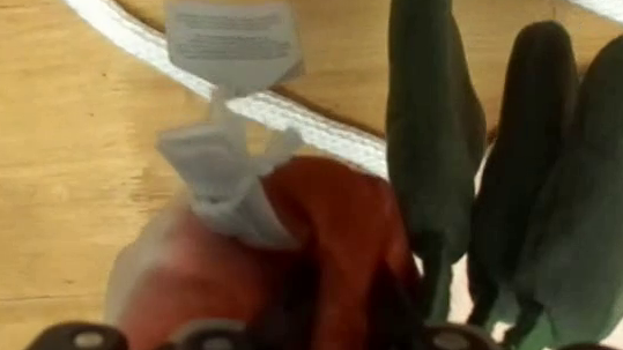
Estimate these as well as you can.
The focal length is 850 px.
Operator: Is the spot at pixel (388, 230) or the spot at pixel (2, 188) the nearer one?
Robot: the spot at pixel (388, 230)
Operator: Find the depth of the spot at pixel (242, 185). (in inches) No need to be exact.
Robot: about 6 inches
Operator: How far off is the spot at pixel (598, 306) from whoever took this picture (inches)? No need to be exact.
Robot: about 7 inches
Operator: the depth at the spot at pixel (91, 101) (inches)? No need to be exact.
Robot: about 14 inches
